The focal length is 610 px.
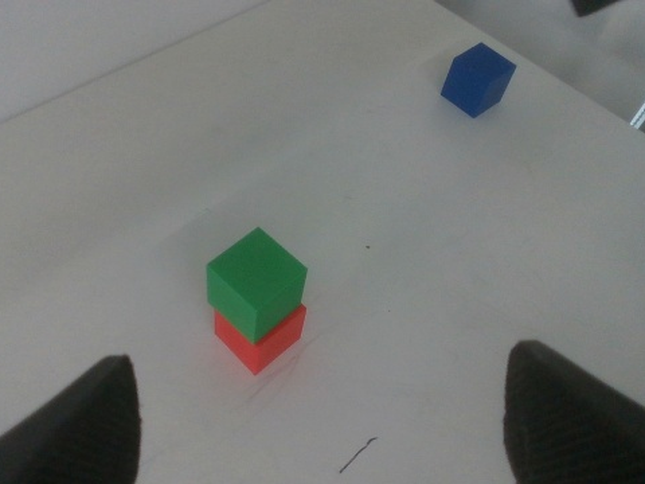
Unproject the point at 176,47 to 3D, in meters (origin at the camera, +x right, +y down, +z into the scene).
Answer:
(-0.176, -0.235, 0.736)

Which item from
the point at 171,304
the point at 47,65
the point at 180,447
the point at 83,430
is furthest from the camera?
the point at 47,65

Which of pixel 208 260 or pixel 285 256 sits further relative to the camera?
pixel 208 260

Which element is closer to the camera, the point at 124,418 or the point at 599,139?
the point at 124,418

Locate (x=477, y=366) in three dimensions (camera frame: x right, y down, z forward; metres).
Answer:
(0.130, 0.105, 0.514)

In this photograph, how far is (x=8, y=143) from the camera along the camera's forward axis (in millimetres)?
631

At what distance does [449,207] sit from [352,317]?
16.9cm

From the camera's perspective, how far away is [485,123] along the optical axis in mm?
704

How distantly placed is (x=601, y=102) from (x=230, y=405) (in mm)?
690

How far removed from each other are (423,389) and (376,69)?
16.64 inches

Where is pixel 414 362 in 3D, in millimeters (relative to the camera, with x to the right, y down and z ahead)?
(77, 101, 511)

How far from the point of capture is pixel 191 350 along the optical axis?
502mm

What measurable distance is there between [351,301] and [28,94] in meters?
0.375

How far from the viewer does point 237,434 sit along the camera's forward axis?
462 millimetres

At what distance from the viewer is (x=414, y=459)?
0.462 m

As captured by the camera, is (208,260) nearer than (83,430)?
No

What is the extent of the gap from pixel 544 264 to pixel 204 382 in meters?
0.334

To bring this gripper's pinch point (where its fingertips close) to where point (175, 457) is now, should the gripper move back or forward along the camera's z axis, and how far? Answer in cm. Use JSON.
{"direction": "forward", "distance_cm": 32.8}

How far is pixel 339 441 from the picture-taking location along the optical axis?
46.5cm

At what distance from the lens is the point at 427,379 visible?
0.503 meters

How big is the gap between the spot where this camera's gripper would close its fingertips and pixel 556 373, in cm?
4.2

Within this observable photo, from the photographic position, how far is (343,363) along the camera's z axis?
0.506 m

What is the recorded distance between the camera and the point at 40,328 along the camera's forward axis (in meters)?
0.504

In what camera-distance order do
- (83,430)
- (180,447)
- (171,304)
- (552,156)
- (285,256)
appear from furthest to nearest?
1. (552,156)
2. (171,304)
3. (180,447)
4. (285,256)
5. (83,430)

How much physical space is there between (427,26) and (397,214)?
1.111 ft

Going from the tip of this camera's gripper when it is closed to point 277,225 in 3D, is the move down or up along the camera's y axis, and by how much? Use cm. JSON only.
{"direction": "up", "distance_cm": 4.6}

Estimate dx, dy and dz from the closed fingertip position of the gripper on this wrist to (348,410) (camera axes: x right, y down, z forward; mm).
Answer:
(19, 104, 362)
